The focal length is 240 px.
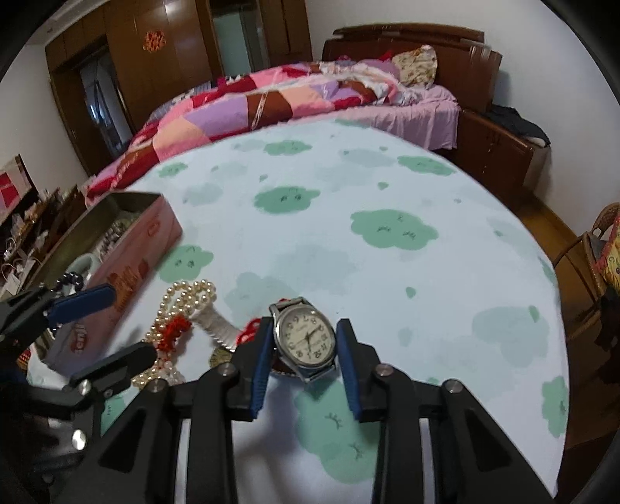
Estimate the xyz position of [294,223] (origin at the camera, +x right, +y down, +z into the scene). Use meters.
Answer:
(-0.007, -0.035, 0.200)

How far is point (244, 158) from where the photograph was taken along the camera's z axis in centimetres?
29.7

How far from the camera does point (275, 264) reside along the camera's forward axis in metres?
0.175

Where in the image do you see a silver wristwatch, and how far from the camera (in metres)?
[305, 339], 0.109 metres

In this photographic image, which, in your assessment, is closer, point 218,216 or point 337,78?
point 218,216

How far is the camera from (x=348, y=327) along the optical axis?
0.108 m

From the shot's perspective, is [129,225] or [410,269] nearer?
[410,269]

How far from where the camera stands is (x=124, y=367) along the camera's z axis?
8.5cm

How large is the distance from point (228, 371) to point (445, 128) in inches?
58.33

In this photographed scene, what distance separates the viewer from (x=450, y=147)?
1092mm

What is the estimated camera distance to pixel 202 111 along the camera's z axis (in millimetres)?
734

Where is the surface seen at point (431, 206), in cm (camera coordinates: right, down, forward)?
(11.6, -5.2, 18.6)

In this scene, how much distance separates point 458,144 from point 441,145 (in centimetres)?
15.5

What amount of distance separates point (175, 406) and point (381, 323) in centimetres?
11.5

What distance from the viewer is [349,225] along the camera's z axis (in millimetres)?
189

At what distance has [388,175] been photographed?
22.4 cm

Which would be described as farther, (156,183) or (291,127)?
(291,127)

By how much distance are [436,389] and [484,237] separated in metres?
0.148
